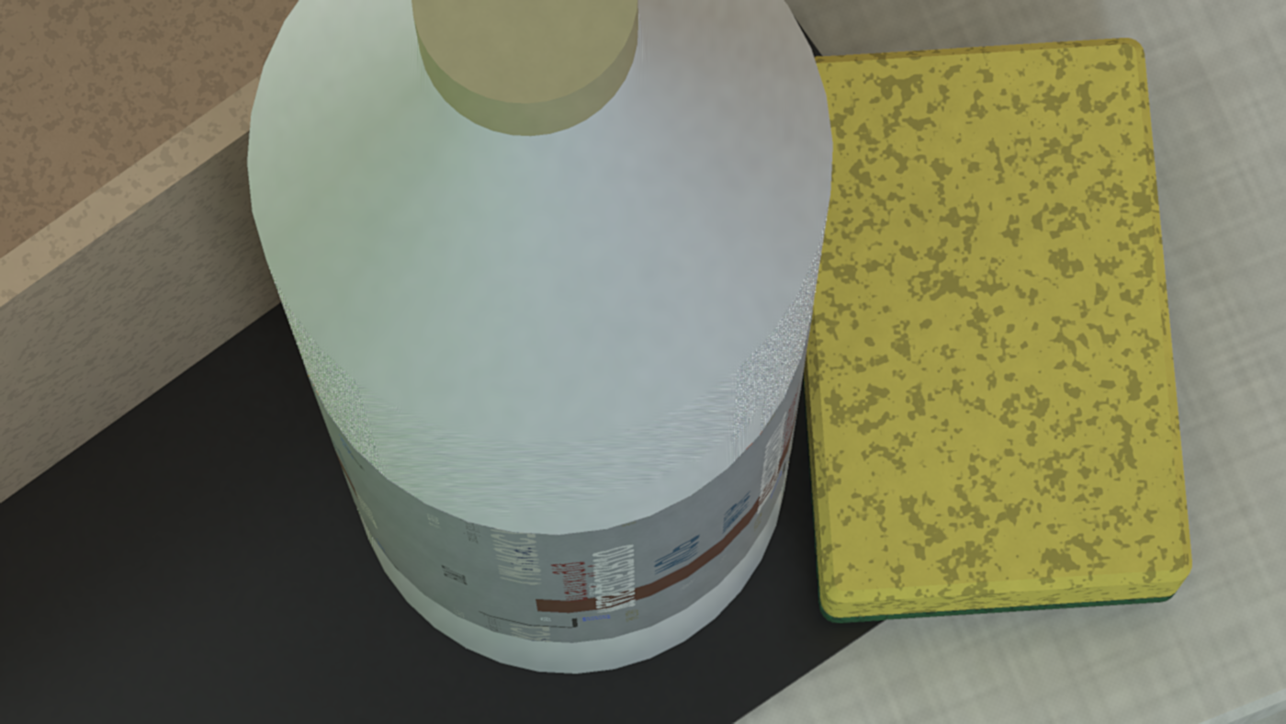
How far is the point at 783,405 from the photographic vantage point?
2.345 ft

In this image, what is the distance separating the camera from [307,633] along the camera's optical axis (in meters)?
0.86

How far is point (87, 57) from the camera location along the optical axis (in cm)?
88.4

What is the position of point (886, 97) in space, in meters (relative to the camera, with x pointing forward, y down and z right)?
(0.853, -0.053, 0.049)

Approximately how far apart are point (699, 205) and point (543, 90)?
0.05m

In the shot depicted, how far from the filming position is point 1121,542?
32.79 inches

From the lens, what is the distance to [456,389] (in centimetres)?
62.2

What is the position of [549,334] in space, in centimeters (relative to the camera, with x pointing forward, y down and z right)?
(61.1, -0.4, -1.3)

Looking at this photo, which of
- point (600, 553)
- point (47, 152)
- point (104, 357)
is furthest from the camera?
point (47, 152)

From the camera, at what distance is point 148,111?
34.69 inches

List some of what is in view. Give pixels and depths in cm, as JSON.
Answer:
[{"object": "sponge", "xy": [993, 338], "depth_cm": 84.2}]

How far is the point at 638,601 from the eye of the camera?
78.4cm

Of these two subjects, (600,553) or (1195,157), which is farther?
(1195,157)

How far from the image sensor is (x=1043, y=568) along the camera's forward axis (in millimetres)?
832

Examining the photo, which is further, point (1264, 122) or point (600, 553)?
point (1264, 122)

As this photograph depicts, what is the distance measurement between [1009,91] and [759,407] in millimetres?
189

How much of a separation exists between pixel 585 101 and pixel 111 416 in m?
0.32

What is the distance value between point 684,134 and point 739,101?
0.02 metres
